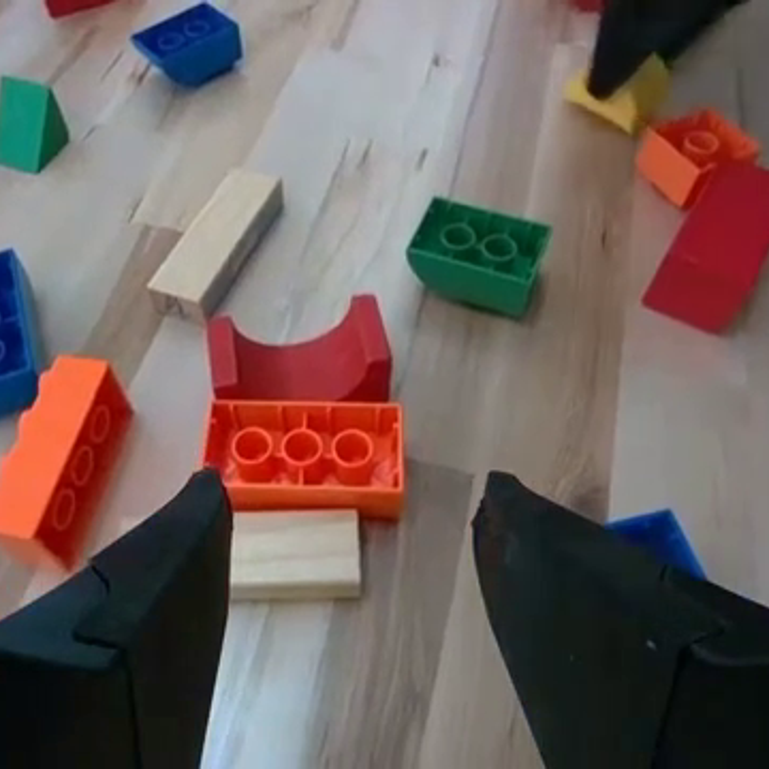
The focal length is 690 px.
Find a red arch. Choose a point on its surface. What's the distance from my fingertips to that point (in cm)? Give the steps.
Where the fingertips would meet: pixel (350, 512), depth ≈ 11.0 cm
Red arch: pixel (297, 351), depth ≈ 25.8 cm
Forward = object depth - fingertip depth = 25.8 - 11.0 = 14.8 cm
Right of the fingertips ≈ -0.6 cm
Down from the fingertips ≈ -3.4 cm
Distance = sqrt(forward^2 + right^2 + down^2) = sqrt(14.8^2 + (-0.6)^2 + (-3.4)^2) = 15.2 cm
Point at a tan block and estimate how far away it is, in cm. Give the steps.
Pixel: (295, 558)
Opposite edges: (296, 511), (296, 599)
Apparent size = 599 - 511 = 88 px
Real size ≈ 2.6 cm
Distance from the camera = focal length * real size / apparent size = 690 * 2.6 / 88 = 20.4 cm
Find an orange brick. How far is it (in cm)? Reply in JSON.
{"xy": [306, 453], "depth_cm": 22.5}
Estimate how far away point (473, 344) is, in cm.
26.2
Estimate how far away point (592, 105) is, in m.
0.329
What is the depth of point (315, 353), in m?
0.255
